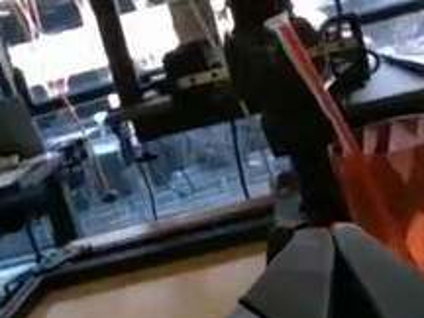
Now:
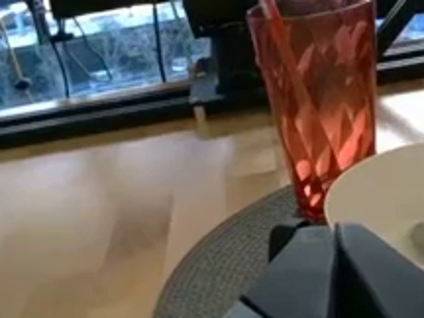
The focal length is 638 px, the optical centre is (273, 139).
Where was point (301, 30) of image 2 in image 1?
[381, 164]
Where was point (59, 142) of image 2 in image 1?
[151, 269]
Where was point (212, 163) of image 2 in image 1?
hidden
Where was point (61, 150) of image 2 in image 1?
[154, 277]
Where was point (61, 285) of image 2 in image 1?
out of view
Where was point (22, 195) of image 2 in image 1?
out of view
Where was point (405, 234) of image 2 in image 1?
out of view
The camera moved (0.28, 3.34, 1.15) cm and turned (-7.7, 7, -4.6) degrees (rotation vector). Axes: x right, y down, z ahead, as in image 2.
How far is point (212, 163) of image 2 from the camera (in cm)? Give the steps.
Match in image 1: hidden, so can't triangulate
Depth by eye ≈ 62.3 cm
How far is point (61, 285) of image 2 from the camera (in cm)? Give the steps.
Match in image 1: out of view, so can't triangulate
Depth by eye ≈ 45.7 cm
